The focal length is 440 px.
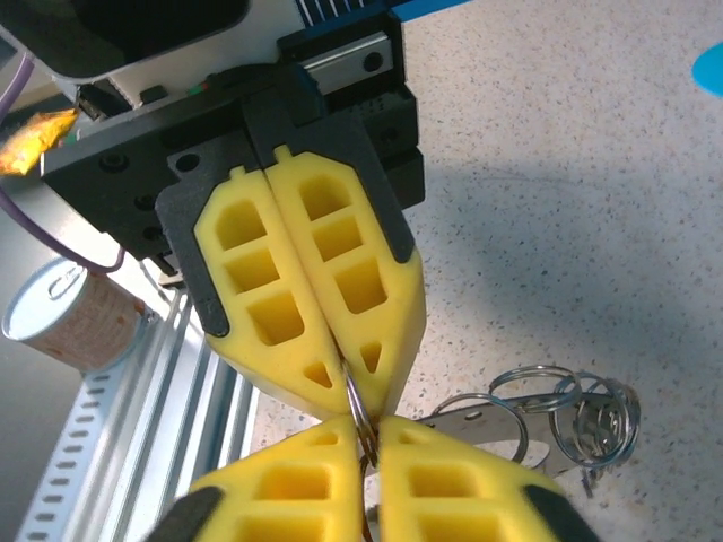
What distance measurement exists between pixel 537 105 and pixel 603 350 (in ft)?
0.729

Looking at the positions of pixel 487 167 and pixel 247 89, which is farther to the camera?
pixel 487 167

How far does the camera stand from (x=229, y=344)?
9.6 centimetres

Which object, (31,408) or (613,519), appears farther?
(31,408)

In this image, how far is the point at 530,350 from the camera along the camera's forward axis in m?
0.252

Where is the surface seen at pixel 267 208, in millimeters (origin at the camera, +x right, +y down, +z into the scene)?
(-22, -16, 102)

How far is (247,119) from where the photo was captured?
110 mm

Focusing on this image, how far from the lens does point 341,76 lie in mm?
129

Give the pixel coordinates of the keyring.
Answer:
(519, 419)

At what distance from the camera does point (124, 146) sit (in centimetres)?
11.0

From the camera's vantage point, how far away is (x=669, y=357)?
0.742 ft

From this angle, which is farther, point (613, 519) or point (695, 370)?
point (695, 370)

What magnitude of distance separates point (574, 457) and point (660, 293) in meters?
0.113

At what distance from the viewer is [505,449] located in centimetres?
22.7

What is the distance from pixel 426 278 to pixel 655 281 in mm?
135

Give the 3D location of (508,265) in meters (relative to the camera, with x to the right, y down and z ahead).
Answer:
(0.095, -0.006, 0.288)

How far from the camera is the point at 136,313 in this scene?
1.177ft

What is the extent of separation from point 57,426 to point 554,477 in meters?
0.354
